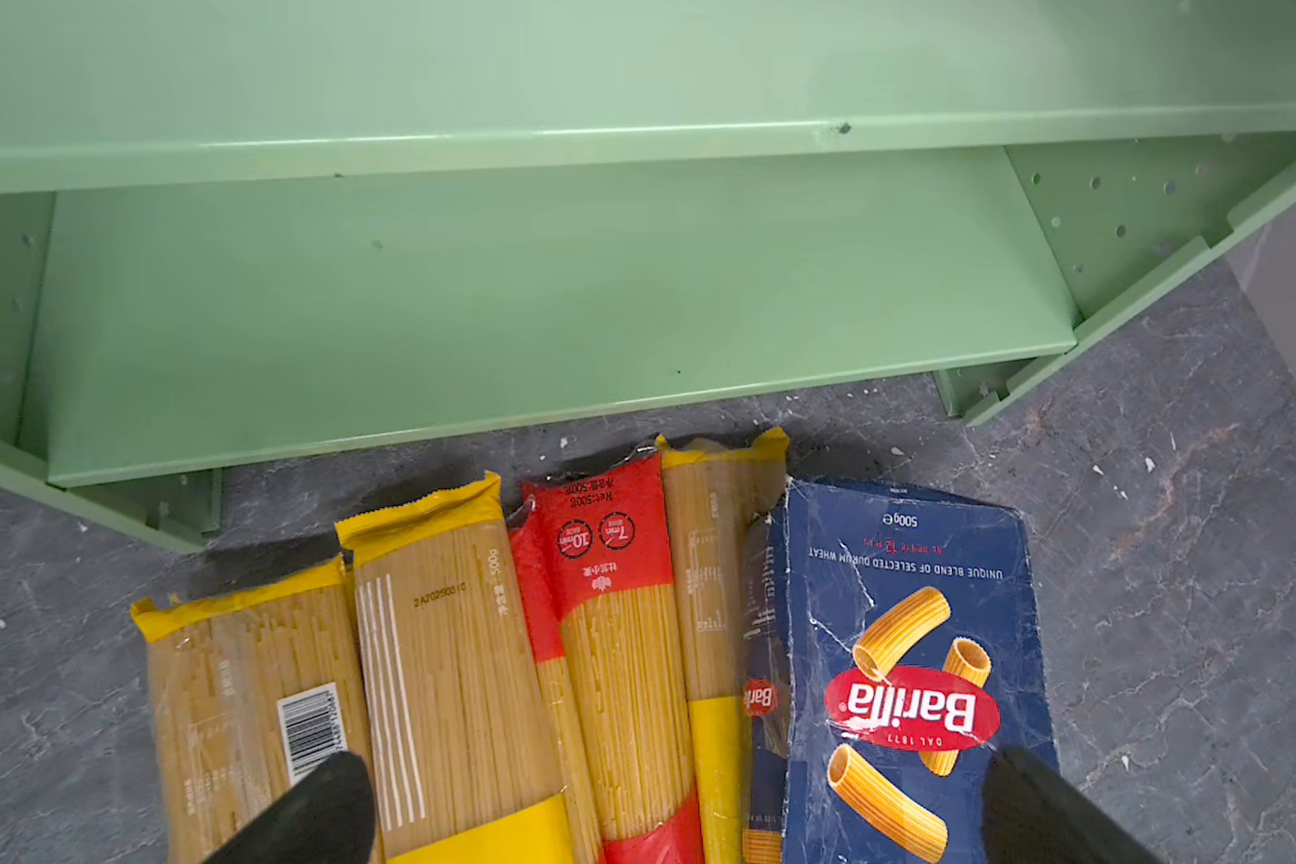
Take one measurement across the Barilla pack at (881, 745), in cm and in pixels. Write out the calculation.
Actual size ≈ 14.3 cm
Endpoints: (752, 745), (1053, 745)
Size in pixels = 1053 − 752 = 301 px
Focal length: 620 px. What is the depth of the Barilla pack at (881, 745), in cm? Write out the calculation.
Distance from the camera = focal length × actual size / size in pixels = 620 × 14.3 / 301 = 29.5 cm
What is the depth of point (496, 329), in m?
0.289
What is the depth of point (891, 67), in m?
0.167
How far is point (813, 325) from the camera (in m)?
0.319
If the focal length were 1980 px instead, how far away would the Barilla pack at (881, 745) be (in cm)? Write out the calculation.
Distance from the camera = focal length × actual size / size in pixels = 1980 × 14.3 / 301 = 94.1 cm
